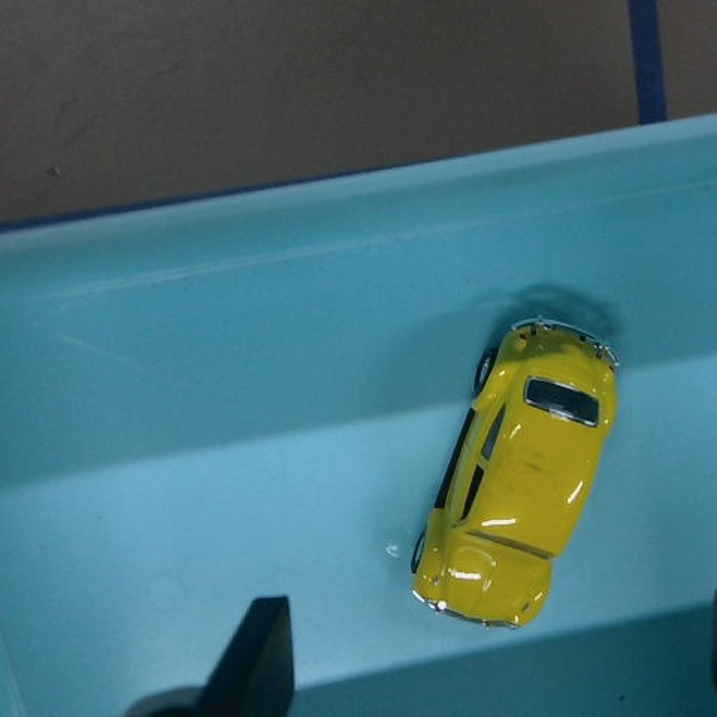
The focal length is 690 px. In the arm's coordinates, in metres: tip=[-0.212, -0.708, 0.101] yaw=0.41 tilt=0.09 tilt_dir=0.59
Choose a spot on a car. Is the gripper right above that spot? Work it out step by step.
Car: pixel (522, 469)
Going straight down, the gripper lands at: (468, 526)
Error right in the image: about 0.016 m
Error up in the image: about 0.019 m
Image right, in the arm's axes = (cos(yaw), sin(yaw)) = (cos(0.41), sin(0.41)) = (0.917, 0.399)
Image up, in the arm's axes = (-sin(yaw), cos(yaw)) = (-0.399, 0.917)
Move = error right * image right + error up * image up = 0.016 * (0.917, 0.399) + 0.019 * (-0.399, 0.917) = (0.007, 0.024) m
New position = tip + move = (-0.212, -0.708) + (0.007, 0.024) = (-0.205, -0.684) m
Length of the move = sqrt(0.007^2 + 0.024^2) = 0.025 m
Lined up (within 0.02 m)? 0.025 >= 0.02, so no
